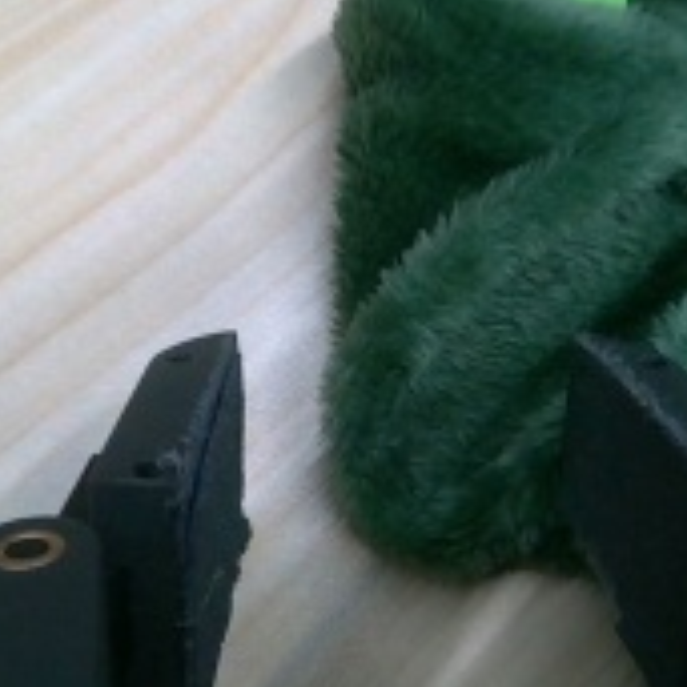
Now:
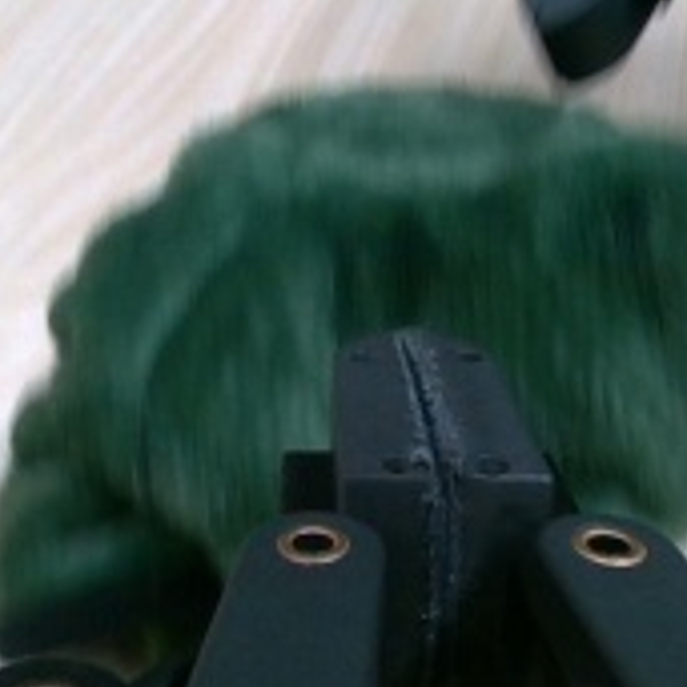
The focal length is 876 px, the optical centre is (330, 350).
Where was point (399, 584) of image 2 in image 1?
on the gripper
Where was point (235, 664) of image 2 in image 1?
on the gripper
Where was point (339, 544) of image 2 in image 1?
on the gripper
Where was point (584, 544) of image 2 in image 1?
on the gripper
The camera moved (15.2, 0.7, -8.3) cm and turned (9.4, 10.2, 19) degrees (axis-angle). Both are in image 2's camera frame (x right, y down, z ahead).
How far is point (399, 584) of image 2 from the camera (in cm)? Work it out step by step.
In image 1: it moves with the camera, so can't triangulate
Depth ~ 7.9 cm
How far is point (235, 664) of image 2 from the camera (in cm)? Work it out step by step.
In image 1: it moves with the camera, so can't triangulate
Depth ~ 5.8 cm
